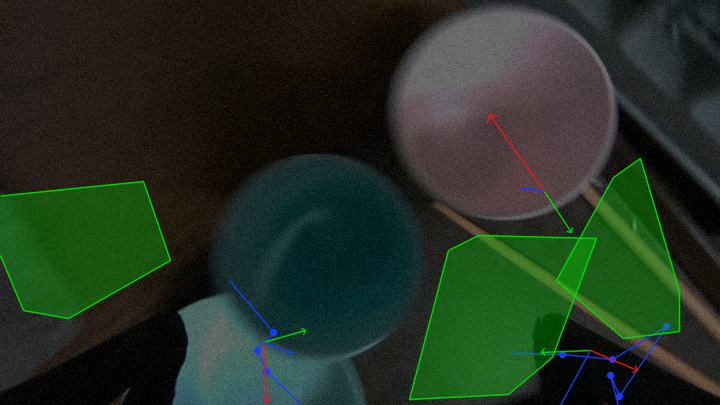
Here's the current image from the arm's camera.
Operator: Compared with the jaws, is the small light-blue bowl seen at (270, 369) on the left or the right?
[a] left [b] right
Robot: [a]
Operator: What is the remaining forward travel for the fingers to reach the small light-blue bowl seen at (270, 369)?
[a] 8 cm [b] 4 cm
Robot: [a]
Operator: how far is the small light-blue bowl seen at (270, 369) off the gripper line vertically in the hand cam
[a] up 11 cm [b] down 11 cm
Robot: [b]
